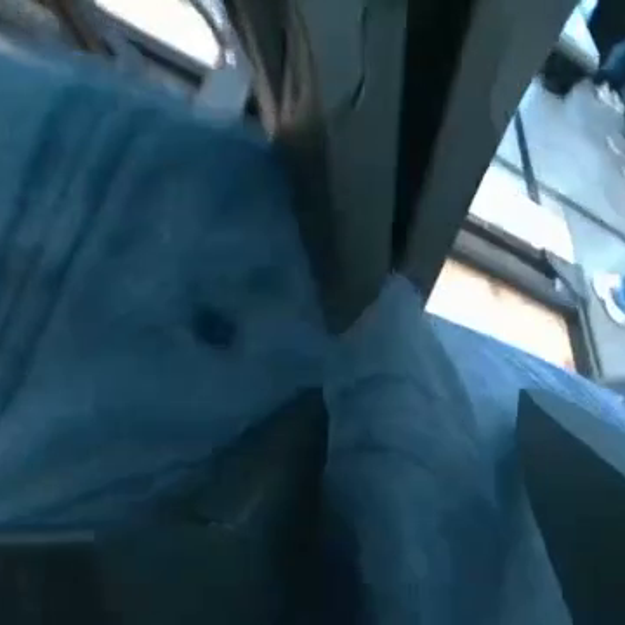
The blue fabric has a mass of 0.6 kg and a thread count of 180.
I want to point straight at the spot at 51,297. In my camera view, up or down?
up
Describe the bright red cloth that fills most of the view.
The cloth filling most of the view is blue, not bright red.
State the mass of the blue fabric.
The blue fabric has a mass of 0.6 kg.
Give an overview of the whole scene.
This is a blurry close-up dominated by folded blue fabric, with grey gripper parts reaching in from the top. Bright areas and dark frame-like edges show in the background on the right, and the lower part of the view is in shadow.
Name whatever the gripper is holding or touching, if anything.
Some fabric
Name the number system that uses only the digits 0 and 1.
Binary
